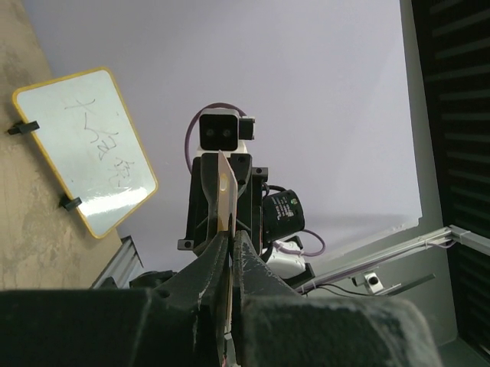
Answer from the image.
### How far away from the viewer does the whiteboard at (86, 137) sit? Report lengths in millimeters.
That's 568 mm.

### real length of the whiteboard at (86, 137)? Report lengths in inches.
Probably 11.6 in.

